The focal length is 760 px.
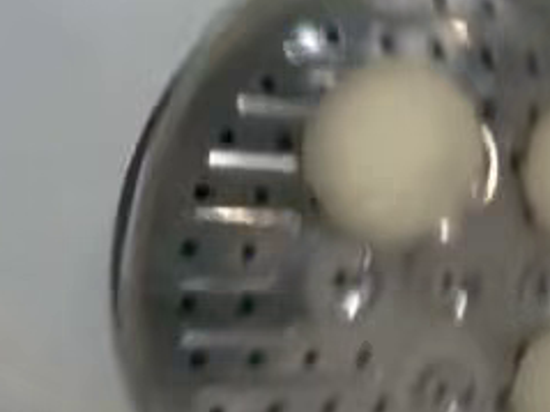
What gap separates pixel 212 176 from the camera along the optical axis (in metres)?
0.319

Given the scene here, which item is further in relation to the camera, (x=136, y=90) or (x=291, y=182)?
(x=136, y=90)

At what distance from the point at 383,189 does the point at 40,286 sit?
9.45 inches

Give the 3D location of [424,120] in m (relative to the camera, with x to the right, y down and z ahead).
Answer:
(0.059, -0.033, 0.297)

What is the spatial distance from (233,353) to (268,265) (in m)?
0.040

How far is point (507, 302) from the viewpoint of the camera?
1.145ft

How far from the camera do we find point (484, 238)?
1.138ft

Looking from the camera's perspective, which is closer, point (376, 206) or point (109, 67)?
point (376, 206)

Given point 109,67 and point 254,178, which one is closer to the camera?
point 254,178

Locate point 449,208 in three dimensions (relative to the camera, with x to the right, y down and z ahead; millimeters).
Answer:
(72, 1, 308)

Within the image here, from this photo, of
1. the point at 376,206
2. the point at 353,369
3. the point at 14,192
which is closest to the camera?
the point at 376,206

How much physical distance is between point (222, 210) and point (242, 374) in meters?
0.070

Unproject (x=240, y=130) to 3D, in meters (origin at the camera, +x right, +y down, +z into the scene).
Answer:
(-0.013, -0.031, 0.322)

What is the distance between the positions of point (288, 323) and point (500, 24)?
0.168 metres

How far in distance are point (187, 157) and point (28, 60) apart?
0.182 meters

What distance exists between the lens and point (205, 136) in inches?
12.50

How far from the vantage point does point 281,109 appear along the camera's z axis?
326 millimetres

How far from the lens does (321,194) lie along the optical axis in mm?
319

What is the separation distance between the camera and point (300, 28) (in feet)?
1.072

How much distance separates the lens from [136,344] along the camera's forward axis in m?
0.300

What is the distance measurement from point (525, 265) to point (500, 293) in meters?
0.018

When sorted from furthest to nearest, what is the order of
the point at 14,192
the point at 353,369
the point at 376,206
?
the point at 14,192
the point at 353,369
the point at 376,206

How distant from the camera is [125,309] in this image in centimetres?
29.6
